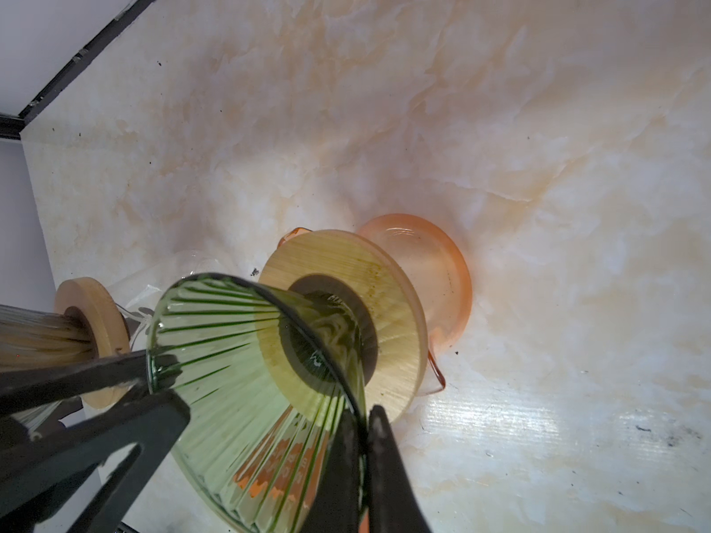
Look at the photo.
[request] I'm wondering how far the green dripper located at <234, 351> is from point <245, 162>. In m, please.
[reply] 0.212 m.
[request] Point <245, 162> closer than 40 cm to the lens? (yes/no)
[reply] Yes.
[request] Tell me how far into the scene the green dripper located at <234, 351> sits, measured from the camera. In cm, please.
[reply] 13.9 cm.
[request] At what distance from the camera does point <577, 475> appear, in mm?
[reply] 199 mm.
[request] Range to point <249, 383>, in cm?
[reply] 14.4 cm.
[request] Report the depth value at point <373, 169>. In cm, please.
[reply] 23.1 cm.
